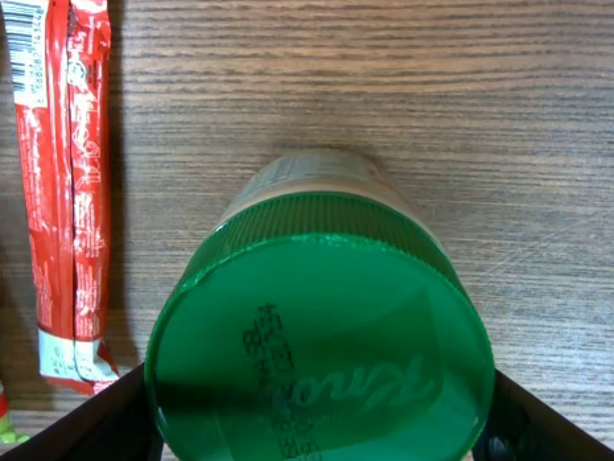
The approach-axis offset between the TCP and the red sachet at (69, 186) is 6.4 cm.
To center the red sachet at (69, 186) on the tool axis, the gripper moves 8.5 cm to the left and 2.3 cm up.
